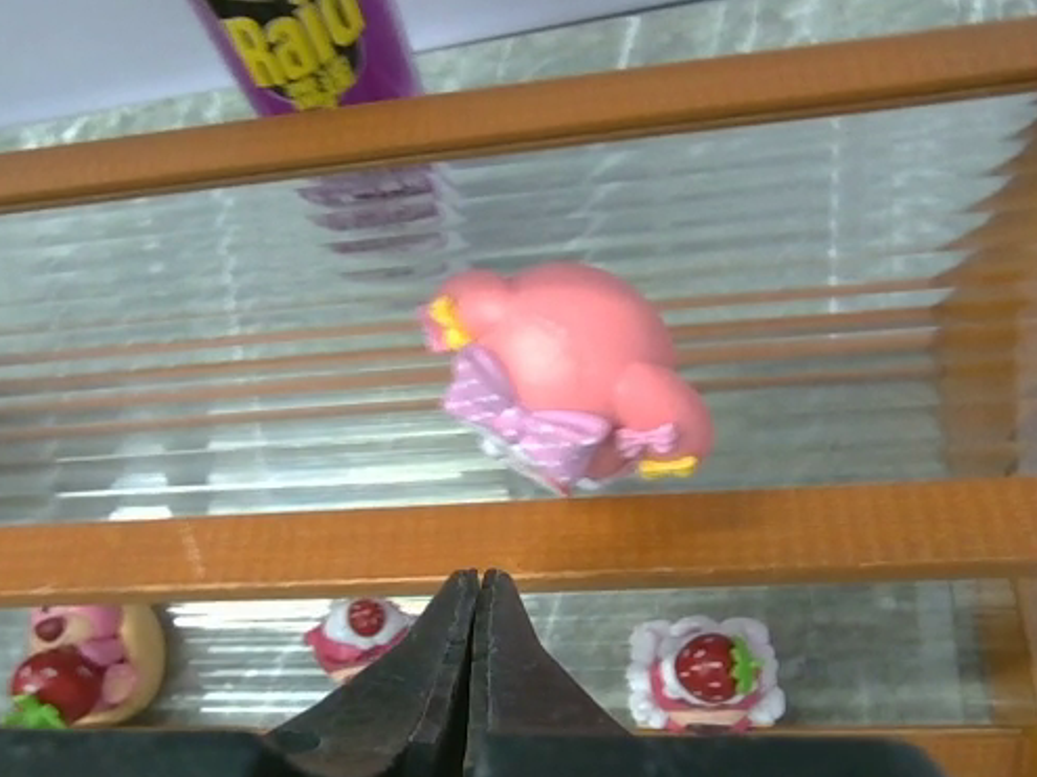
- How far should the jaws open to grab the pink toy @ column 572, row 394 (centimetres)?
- 4.1 cm
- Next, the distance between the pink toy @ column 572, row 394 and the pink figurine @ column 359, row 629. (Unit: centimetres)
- 16.6 cm
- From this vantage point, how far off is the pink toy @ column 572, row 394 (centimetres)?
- 14.0 cm
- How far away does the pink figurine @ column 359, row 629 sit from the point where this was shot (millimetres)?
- 280 mm
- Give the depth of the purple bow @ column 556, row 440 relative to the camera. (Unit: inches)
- 5.5 in
